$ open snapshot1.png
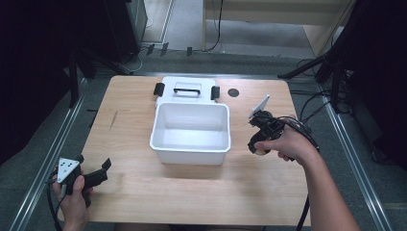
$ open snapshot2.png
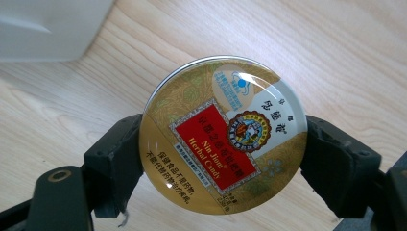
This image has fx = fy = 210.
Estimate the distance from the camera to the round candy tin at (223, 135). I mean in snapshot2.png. about 2.8 inches
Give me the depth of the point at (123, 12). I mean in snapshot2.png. about 6.7 inches
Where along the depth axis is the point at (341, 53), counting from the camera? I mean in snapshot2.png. about 7.3 inches
